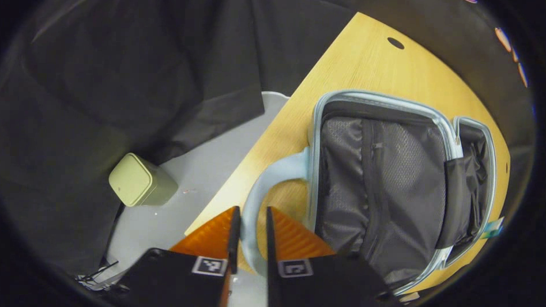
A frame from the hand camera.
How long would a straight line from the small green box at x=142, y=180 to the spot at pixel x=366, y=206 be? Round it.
70 cm
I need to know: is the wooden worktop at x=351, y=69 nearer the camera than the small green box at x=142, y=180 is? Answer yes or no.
Yes
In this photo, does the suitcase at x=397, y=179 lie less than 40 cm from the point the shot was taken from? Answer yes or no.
Yes
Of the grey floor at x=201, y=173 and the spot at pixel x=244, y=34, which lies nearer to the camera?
The spot at pixel x=244, y=34
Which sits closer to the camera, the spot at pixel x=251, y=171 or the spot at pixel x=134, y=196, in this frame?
The spot at pixel x=251, y=171
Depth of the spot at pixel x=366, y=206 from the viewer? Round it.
18 cm
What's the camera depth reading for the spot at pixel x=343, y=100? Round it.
16 cm
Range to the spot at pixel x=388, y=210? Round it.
18 cm
